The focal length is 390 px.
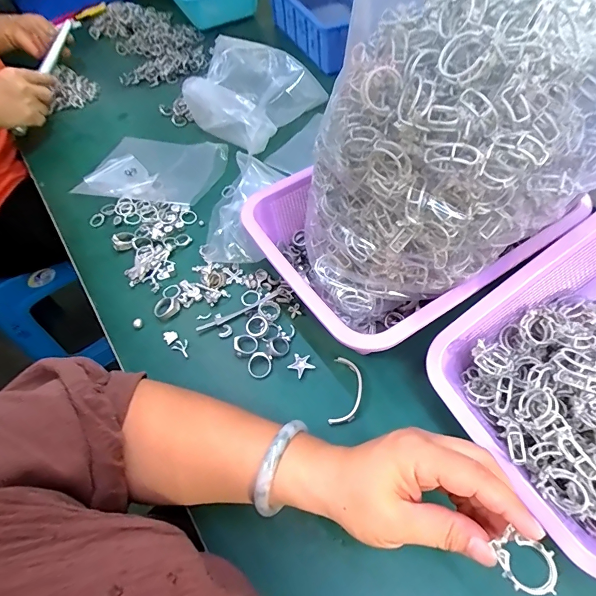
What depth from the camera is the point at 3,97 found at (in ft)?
1.796

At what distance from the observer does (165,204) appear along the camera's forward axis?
0.519m

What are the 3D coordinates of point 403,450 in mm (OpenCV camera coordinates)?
(62, 90, 229)

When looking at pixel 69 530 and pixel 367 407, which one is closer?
pixel 69 530

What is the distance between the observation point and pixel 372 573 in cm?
28.8

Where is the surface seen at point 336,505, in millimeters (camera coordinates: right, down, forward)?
(24, 128, 239)

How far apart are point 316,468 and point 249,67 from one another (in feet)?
1.911

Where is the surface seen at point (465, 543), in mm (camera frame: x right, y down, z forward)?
(93, 137, 216)

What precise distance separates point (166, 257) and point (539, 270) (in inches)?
15.36

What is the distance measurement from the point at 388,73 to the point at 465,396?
9.61 inches

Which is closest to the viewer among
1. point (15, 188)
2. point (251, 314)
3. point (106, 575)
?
point (106, 575)

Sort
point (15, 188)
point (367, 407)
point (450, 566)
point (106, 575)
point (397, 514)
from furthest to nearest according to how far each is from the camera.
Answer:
point (15, 188)
point (367, 407)
point (450, 566)
point (397, 514)
point (106, 575)

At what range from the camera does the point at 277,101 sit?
567mm

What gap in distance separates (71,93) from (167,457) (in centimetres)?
69.0

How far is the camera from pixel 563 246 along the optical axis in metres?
0.308

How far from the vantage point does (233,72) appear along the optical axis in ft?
1.925

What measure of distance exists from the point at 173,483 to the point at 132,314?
8.13 inches

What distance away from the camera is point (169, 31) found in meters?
0.815

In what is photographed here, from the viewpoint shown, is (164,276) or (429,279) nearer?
(429,279)

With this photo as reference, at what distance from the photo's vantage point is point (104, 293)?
1.494ft

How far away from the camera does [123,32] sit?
87.4 centimetres

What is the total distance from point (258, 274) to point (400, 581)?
311mm

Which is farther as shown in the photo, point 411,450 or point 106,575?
point 411,450
